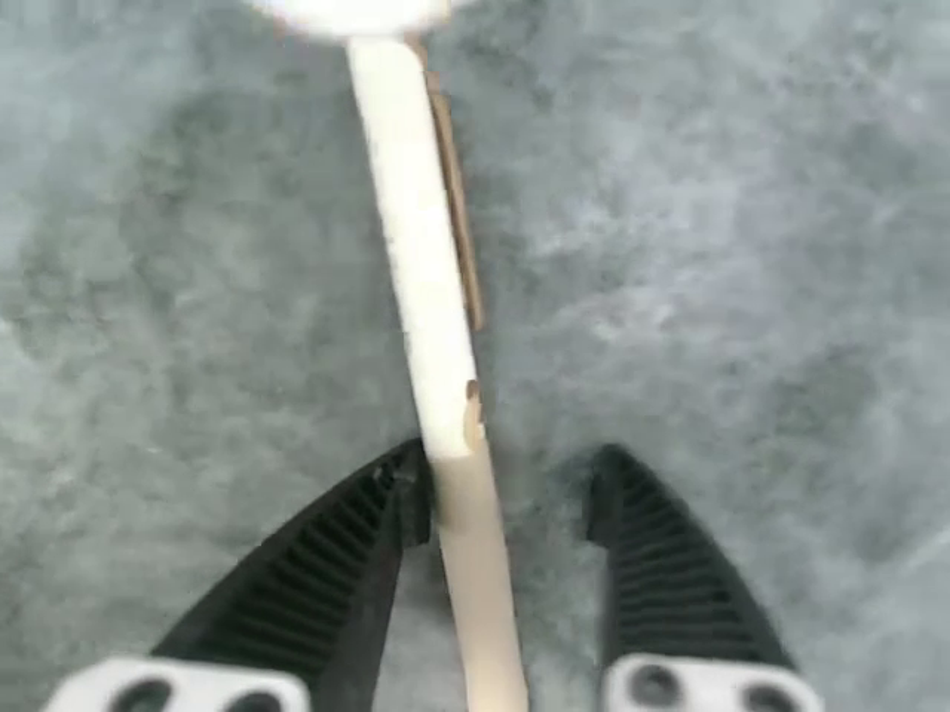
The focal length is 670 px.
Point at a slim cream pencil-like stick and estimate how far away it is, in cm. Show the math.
Location: (388, 70)
Edges: (412, 380), (473, 368)
Size in the image = sqrt((473 - 412)^2 + (380 - 368)^2) = 62 px
Real size: about 1.0 cm
Distance = focal length * real size / size in the image = 670 * 1.0 / 62 = 10.8 cm
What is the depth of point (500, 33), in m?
0.11
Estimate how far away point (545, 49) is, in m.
0.11
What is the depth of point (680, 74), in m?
0.11
